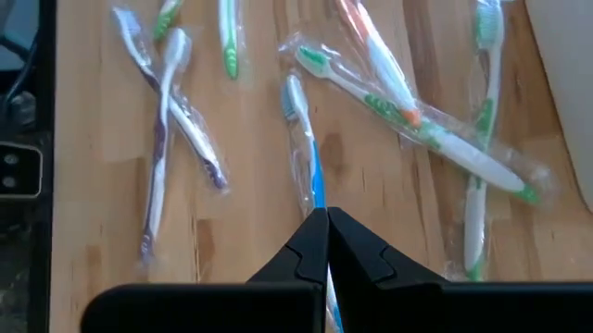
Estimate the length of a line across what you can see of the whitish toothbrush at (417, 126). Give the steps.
Real size ≈ 18.7 cm
Edges: (296, 51), (538, 200)
Apparent size = √((538 − 296)² + (200 − 51)²) = 284 px
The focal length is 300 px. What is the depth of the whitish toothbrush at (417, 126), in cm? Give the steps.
Depth = focal length × real size ÷ apparent size = 300 × 18.7 ÷ 284 = 19.8 cm
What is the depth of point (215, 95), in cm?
24.3
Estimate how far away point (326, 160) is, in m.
0.22
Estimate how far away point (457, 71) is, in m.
0.21
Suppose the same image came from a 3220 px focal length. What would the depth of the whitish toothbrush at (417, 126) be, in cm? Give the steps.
Depth = focal length × real size ÷ apparent size = 3220 × 18.7 ÷ 284 = 212.0 cm
